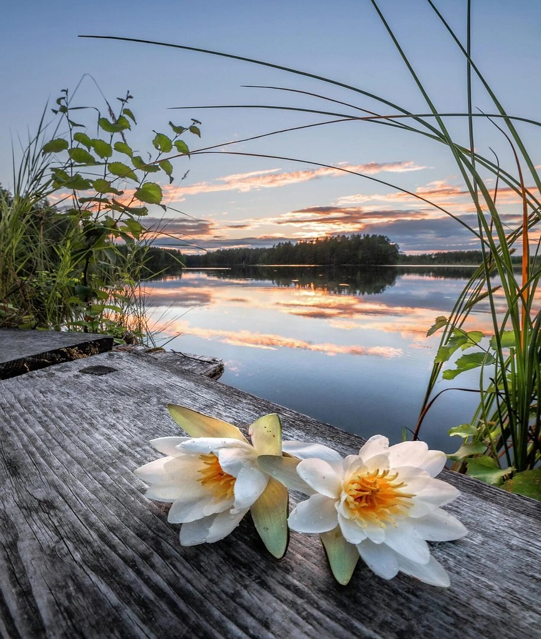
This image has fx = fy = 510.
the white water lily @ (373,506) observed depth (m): 0.292
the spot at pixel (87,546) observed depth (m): 0.319
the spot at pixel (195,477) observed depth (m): 0.322
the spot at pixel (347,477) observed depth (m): 0.297
